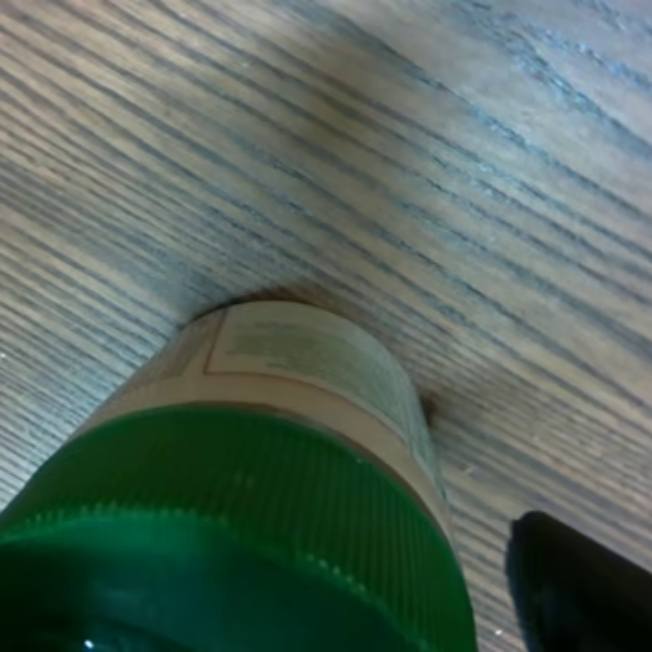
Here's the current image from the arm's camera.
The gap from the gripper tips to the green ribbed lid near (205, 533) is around 4 centimeters.
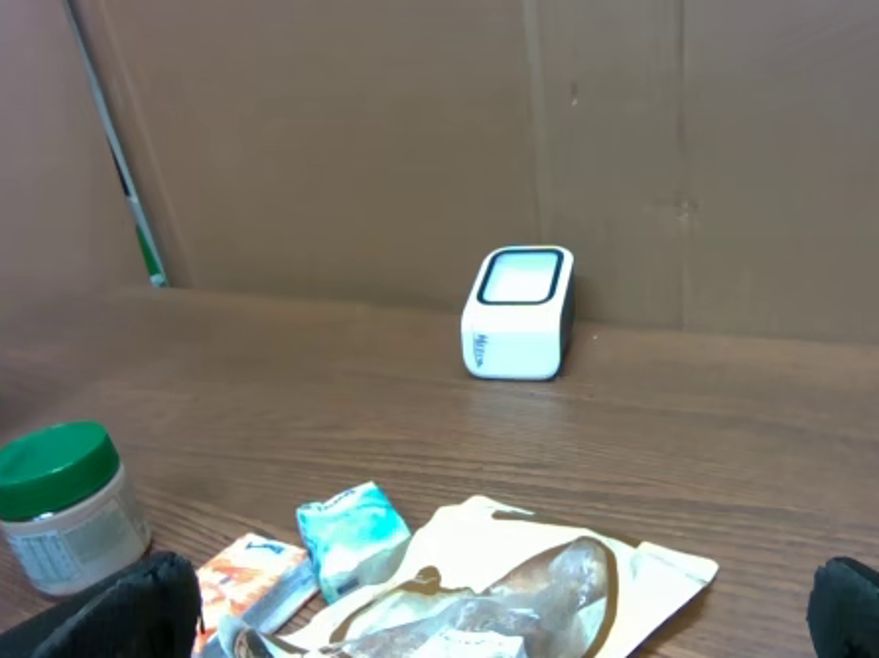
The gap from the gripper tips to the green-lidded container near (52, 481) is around 36 centimeters.
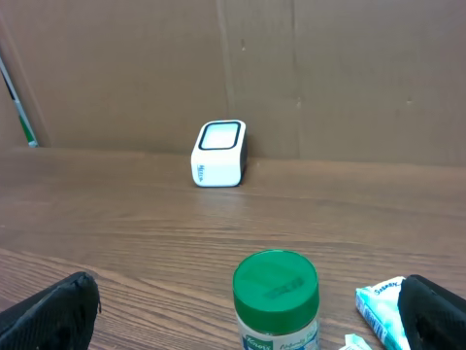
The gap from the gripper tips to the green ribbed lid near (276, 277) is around 15 centimeters.
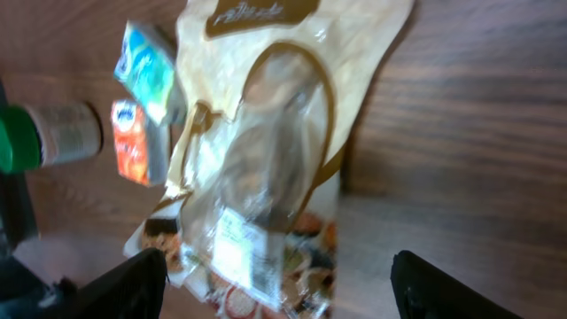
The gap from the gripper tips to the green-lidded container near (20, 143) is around 31 centimeters.
